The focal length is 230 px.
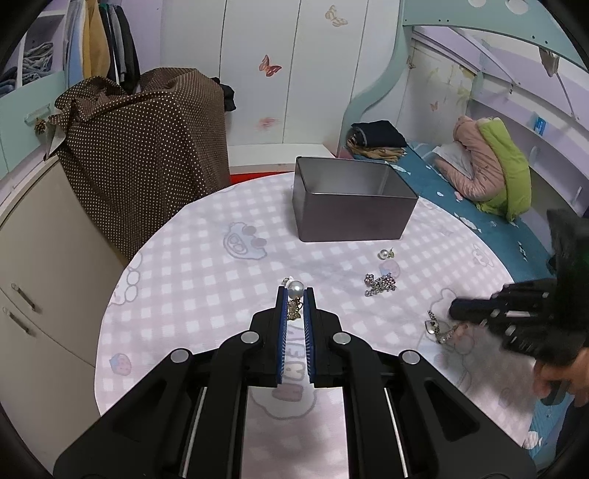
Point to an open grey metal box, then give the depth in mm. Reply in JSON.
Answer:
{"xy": [350, 201], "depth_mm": 235}

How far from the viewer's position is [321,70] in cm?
104.8

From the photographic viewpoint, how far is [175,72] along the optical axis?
0.695 m

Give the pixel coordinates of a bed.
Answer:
(491, 226)

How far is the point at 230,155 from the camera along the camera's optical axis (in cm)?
115.8

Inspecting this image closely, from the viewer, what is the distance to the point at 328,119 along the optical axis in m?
1.278

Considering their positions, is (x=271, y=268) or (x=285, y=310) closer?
(x=285, y=310)

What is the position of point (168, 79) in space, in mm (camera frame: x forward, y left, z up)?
(695, 560, 697)

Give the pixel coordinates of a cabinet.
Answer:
(41, 265)

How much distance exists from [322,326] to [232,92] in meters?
1.211

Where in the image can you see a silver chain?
[380, 284]

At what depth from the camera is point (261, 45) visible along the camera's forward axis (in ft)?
2.900

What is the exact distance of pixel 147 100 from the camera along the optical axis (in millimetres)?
411

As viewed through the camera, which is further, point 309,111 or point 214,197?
point 309,111

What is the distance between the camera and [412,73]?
1.081m

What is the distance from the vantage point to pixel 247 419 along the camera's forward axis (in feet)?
0.412

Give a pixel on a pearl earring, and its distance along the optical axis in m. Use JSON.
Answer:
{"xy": [295, 289], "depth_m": 0.128}

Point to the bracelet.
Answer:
[435, 331]

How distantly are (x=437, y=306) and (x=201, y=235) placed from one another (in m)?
0.293

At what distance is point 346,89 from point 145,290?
143.6 cm

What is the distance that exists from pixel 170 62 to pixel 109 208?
0.876 meters

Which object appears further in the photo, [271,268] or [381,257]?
[381,257]

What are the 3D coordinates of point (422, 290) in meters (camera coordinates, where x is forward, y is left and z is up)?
(0.227, -0.148, -0.062)
